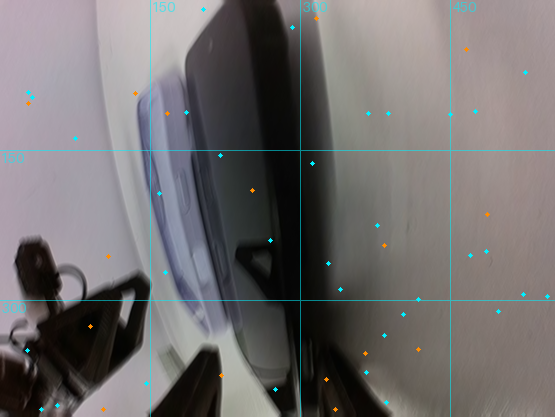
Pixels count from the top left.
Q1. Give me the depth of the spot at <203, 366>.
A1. Somewhere near 8.0 centimeters.

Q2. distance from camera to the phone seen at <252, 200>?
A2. Approximately 8.1 centimeters.

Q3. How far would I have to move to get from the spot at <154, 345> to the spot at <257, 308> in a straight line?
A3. ~56.0 centimeters

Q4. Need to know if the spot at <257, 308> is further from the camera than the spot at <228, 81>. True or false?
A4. True

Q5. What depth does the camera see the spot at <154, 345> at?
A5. Its depth is about 54.3 centimeters.

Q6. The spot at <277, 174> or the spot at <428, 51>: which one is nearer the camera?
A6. The spot at <428, 51> is nearer.

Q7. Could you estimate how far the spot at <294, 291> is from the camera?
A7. Close to 8.1 centimeters.

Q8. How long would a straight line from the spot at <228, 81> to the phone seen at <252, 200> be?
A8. Just about 3.3 centimeters.

